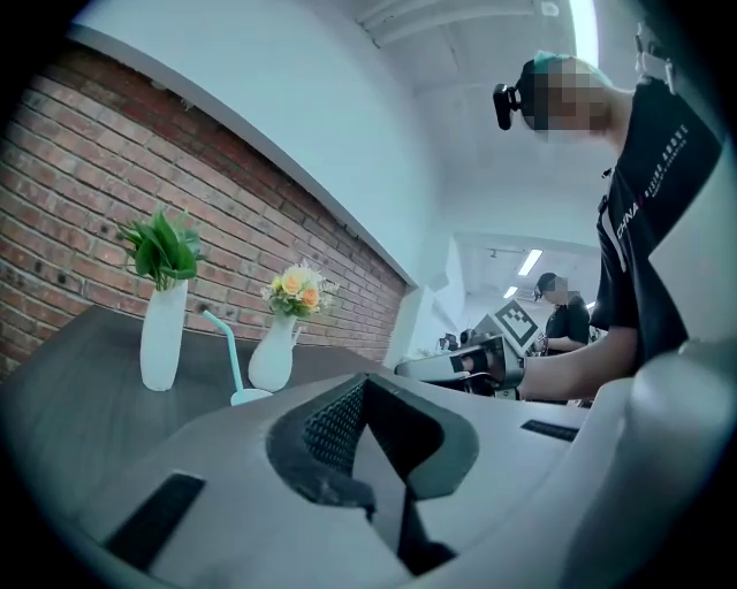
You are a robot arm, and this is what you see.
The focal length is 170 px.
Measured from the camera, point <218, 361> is 14.1 inches away.
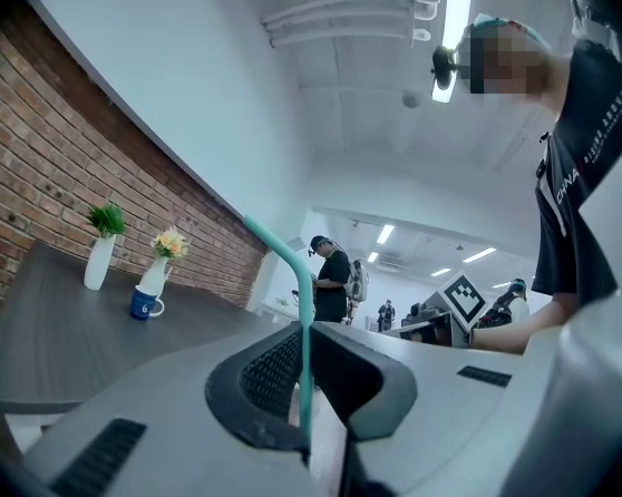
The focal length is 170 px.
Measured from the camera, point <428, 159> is 79.5 inches away.
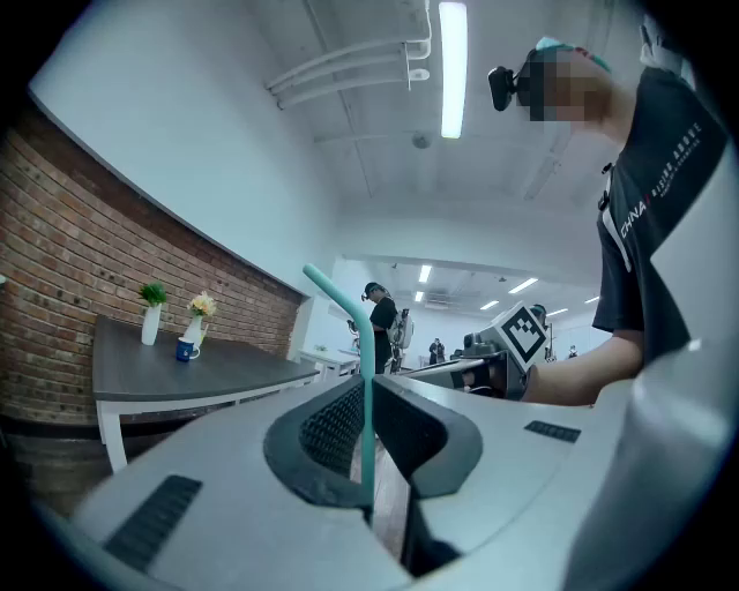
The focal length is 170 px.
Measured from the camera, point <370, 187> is 95.4 inches away.
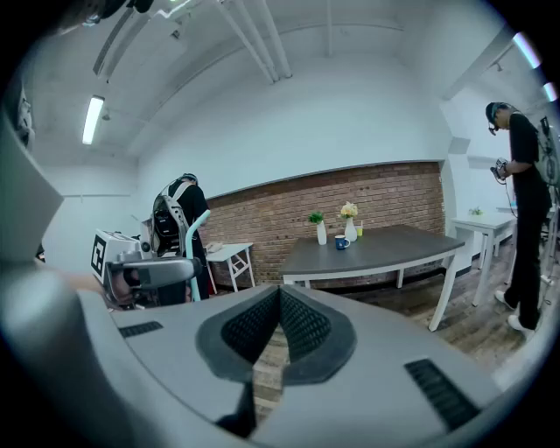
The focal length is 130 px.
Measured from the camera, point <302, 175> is 51.5 inches away.
